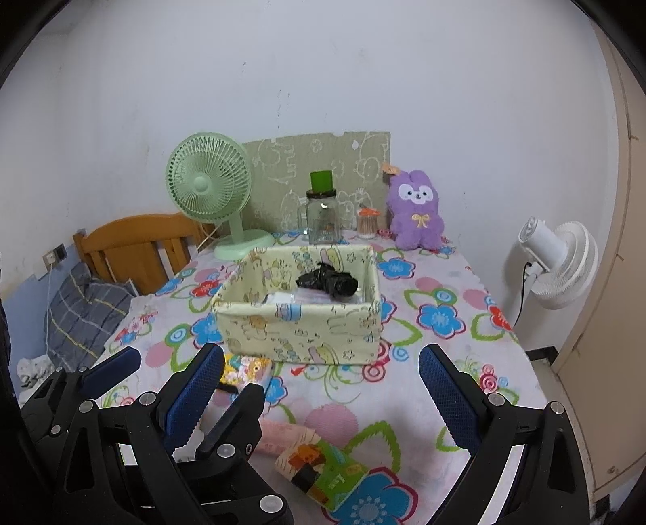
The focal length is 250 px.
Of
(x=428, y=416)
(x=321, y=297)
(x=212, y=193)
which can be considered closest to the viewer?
(x=428, y=416)

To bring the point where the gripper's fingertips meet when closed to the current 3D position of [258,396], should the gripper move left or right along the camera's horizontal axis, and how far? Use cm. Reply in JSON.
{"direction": "left", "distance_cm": 3.0}

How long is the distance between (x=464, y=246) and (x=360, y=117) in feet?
1.637

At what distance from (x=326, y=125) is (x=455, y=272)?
1.602 ft

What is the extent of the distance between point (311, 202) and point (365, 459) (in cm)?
51.1

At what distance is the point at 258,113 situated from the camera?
570mm

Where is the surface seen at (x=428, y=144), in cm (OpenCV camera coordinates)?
(29.3, -36.1, 56.3)

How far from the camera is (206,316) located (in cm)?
40.5

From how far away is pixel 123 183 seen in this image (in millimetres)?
695

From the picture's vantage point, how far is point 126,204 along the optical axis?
0.736 metres

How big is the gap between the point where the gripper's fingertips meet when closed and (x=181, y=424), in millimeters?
83

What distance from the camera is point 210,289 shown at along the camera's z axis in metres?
0.485

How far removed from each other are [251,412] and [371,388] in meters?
0.209

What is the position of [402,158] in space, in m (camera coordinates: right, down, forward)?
(0.221, -0.322, 0.595)

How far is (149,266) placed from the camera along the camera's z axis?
0.847 metres

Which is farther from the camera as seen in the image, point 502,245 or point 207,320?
point 502,245

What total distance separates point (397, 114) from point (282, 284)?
0.531 m

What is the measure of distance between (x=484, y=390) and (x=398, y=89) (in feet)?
2.251

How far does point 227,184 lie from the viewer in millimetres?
470

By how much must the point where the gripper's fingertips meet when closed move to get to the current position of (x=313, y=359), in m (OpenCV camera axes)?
(-0.010, 0.065, 0.165)

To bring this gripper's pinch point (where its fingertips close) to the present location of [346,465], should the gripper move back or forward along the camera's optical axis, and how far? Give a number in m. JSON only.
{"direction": "forward", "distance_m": 0.037}

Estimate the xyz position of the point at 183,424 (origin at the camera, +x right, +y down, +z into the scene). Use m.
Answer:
(-0.048, 0.051, 0.065)

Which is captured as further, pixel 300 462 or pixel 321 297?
pixel 321 297

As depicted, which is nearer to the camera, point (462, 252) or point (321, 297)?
point (321, 297)

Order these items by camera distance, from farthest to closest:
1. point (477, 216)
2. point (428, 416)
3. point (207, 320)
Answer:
1. point (477, 216)
2. point (207, 320)
3. point (428, 416)

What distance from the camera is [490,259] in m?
0.700

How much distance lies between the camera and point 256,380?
26.0 cm
